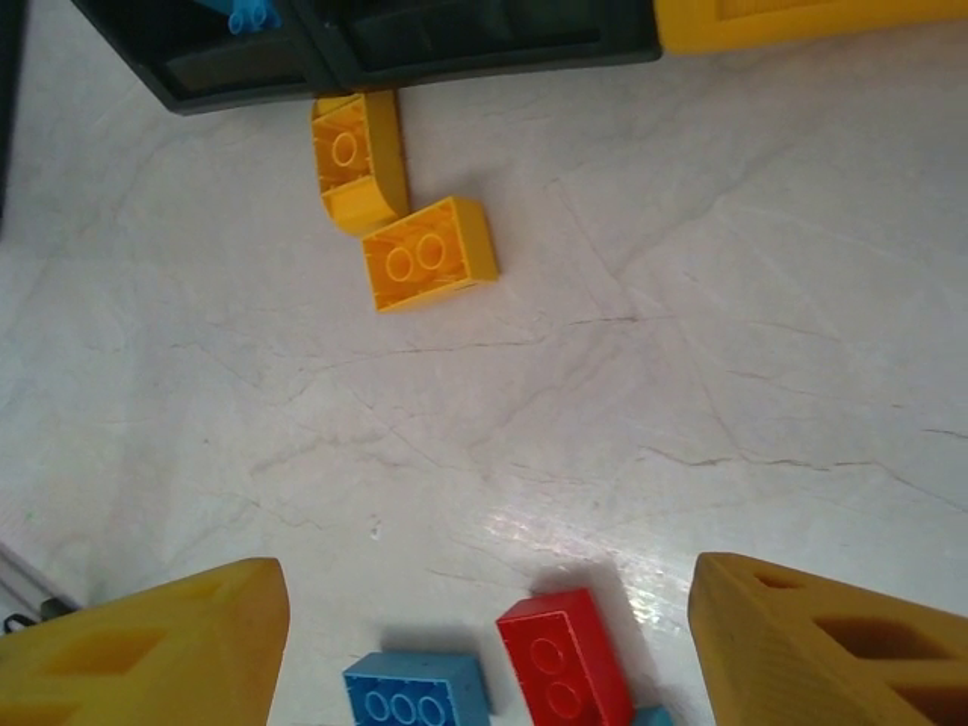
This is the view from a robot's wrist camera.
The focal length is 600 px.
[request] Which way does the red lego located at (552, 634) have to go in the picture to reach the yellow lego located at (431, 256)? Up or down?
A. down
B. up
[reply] B
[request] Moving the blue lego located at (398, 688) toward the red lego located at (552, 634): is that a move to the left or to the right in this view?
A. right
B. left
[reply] A
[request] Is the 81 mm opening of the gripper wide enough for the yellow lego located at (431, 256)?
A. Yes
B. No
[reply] A
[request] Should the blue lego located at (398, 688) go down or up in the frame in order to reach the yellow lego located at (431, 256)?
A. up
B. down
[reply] A
